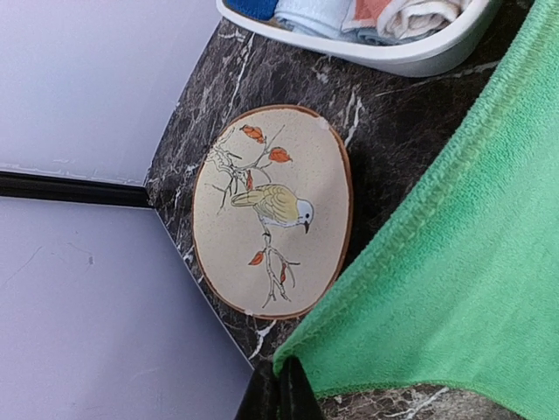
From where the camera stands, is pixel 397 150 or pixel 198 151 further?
pixel 198 151

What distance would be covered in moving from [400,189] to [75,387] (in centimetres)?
34.5

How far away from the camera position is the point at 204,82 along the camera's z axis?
39.4cm

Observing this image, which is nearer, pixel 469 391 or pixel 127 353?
pixel 469 391

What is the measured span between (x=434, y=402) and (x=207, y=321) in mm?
298

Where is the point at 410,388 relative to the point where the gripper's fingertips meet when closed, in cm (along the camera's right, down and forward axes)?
(10.5, 8.3, 9.4)

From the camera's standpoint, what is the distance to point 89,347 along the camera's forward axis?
260 millimetres

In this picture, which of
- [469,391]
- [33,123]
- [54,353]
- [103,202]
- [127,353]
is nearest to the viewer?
[469,391]

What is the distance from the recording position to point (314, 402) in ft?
0.207

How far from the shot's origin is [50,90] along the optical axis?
1.065ft

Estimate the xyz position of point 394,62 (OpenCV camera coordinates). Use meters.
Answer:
(0.067, -0.081, 0.141)

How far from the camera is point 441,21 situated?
0.385 feet

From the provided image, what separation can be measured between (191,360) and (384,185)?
0.285 meters

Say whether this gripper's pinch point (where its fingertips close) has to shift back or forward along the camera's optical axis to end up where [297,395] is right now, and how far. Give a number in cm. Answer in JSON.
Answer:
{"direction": "back", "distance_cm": 2.6}

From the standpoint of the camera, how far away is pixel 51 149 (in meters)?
0.379

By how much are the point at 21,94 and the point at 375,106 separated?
1.485 feet

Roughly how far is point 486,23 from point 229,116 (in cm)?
28.8

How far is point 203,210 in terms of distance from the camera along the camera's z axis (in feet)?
1.091

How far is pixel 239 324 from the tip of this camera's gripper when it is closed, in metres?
0.234

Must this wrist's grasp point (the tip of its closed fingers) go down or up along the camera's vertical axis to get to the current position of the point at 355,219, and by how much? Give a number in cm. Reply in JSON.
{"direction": "up", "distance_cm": 4.7}

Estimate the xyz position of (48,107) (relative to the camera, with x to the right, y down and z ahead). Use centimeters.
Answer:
(-32.9, -15.2, 33.7)

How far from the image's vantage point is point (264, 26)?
204 millimetres

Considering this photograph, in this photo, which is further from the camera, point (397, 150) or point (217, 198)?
point (217, 198)

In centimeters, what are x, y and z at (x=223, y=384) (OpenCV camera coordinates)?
(-5.7, 20.1, 30.6)

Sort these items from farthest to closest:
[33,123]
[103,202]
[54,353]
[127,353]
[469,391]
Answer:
[103,202] → [33,123] → [127,353] → [54,353] → [469,391]

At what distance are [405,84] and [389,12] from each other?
0.321 ft

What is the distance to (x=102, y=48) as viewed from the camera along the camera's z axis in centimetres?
33.7
